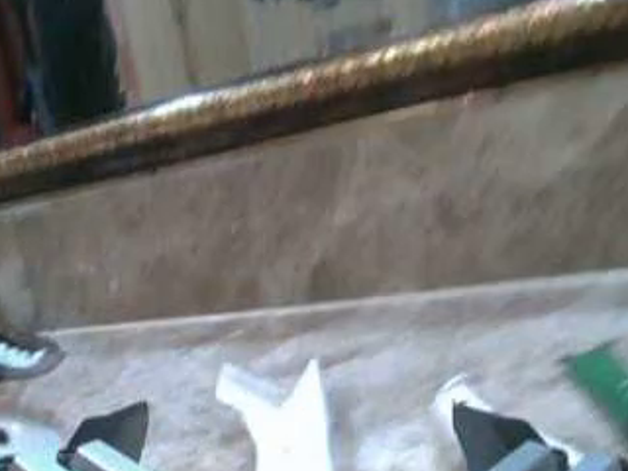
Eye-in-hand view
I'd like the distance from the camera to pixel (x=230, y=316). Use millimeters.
665 mm
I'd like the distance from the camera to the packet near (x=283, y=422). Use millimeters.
464 mm
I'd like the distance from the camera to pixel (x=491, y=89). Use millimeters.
538 mm
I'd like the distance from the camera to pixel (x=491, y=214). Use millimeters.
563 mm
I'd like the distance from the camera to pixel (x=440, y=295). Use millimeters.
592 mm
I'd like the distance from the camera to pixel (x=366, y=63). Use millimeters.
547 mm
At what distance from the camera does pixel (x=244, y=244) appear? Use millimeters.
646 mm
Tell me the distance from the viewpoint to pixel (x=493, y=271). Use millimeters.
575 mm
